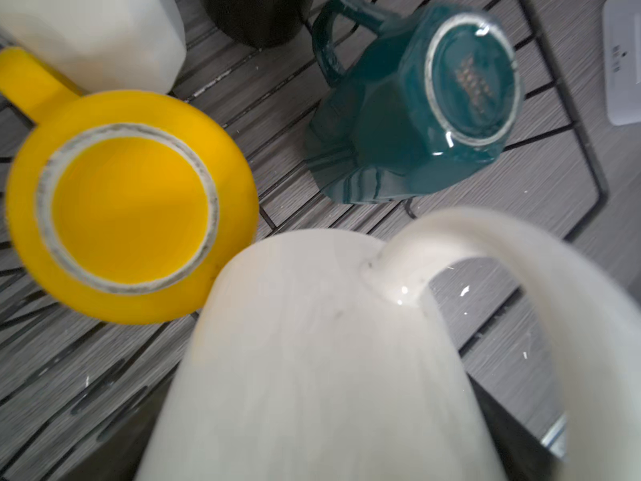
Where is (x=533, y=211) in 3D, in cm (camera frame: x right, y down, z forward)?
(23.5, -3.1, 29.9)

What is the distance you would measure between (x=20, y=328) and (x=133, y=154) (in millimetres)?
185

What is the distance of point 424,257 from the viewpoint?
6.1 centimetres

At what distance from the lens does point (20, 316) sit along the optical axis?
0.580 feet

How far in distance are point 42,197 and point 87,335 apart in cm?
15.5

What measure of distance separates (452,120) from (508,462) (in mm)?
97

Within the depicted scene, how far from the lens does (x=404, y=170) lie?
120mm

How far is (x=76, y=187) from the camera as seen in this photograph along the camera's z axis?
0.082 metres

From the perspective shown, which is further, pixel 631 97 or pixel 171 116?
pixel 631 97

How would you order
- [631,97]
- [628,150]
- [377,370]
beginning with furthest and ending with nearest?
1. [628,150]
2. [631,97]
3. [377,370]

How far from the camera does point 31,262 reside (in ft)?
0.273

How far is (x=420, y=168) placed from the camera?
115 mm

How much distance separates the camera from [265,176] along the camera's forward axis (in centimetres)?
21.3

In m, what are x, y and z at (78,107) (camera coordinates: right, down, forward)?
(-0.075, -0.038, 0.080)

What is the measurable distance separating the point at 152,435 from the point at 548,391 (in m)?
0.426

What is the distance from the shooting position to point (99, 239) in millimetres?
85

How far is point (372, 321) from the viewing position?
0.211ft

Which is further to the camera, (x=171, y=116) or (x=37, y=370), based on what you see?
(x=37, y=370)

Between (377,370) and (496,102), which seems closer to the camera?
(377,370)

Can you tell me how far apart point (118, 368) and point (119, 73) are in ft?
0.607

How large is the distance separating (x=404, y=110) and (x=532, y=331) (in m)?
0.330

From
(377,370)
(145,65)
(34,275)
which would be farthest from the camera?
(145,65)

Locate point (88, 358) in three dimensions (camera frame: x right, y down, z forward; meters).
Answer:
(-0.164, 0.077, 0.191)
